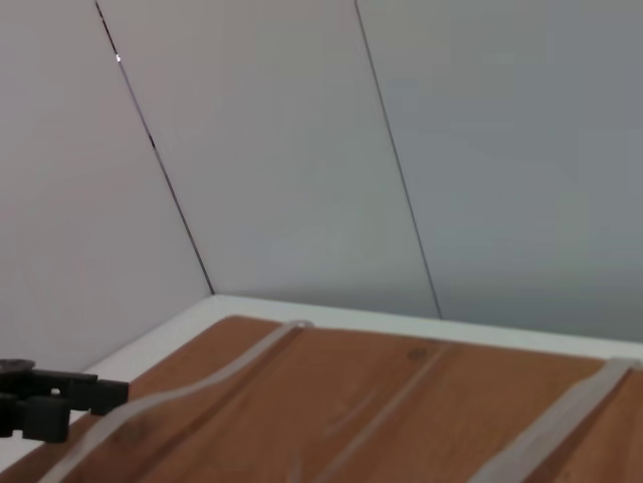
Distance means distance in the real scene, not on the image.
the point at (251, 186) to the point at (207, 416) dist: 32.7 cm
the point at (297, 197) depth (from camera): 74.8 cm
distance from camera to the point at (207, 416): 55.1 cm
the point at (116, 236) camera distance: 83.0 cm
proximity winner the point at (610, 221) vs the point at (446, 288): The point at (610, 221)
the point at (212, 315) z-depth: 84.0 cm
